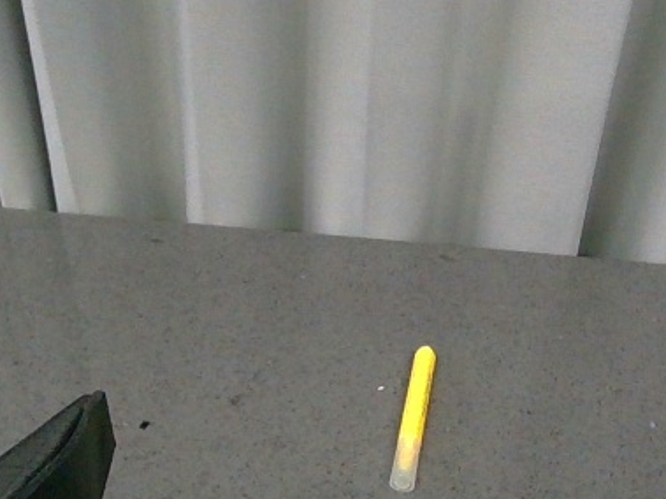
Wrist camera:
* **viewer distance to the point at [459, 283] (cm):** 63.5
* **range to the point at [501, 60] (cm):** 61.1
* **farther of the point at [612, 78] and the point at [615, 473]:** point at [612, 78]
* **the point at [243, 292]/the point at [508, 487] farther from lens:** point at [243, 292]
